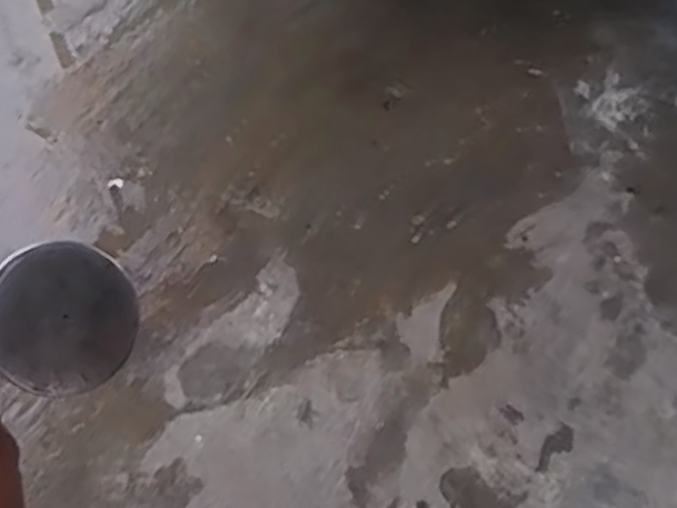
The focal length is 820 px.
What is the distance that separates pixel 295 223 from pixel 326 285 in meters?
0.14

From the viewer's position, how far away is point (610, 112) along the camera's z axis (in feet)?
5.99

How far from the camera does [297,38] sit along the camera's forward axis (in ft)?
5.83

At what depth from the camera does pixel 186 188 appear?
5.343 feet

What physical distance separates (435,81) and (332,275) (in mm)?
506

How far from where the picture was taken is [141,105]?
5.547 ft

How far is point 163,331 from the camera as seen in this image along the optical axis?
4.917 feet

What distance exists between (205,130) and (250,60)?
0.20m

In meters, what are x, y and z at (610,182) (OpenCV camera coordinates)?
(0.559, -0.148, 1.737)

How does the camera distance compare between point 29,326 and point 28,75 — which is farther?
point 28,75

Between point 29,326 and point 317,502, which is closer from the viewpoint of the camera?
point 29,326

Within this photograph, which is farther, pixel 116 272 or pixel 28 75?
pixel 28 75

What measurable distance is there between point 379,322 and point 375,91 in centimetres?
51.9

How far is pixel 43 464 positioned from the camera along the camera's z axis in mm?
1382

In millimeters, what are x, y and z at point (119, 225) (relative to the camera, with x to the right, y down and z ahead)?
(-433, -57, 1576)

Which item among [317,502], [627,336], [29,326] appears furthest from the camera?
[627,336]

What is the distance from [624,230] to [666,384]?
312 millimetres

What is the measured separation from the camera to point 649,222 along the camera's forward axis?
174.6cm

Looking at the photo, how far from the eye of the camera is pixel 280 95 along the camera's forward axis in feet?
5.62

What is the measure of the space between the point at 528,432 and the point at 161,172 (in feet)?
2.82

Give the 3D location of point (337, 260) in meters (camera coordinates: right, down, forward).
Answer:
(-0.005, 0.013, 1.594)

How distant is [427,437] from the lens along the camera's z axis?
147.0cm

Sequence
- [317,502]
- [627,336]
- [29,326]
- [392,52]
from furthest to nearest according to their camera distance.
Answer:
[392,52]
[627,336]
[317,502]
[29,326]
